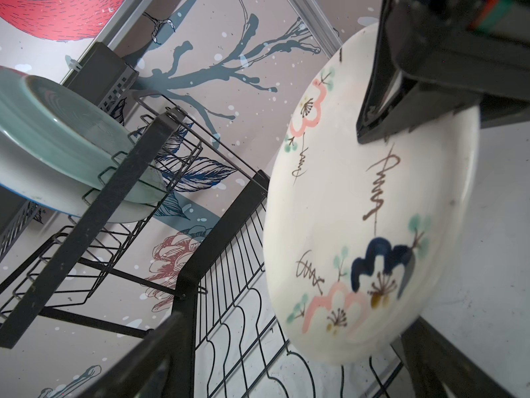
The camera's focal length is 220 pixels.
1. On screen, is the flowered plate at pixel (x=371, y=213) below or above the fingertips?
above
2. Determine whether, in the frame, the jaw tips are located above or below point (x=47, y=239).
below
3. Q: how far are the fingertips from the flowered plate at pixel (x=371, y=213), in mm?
64
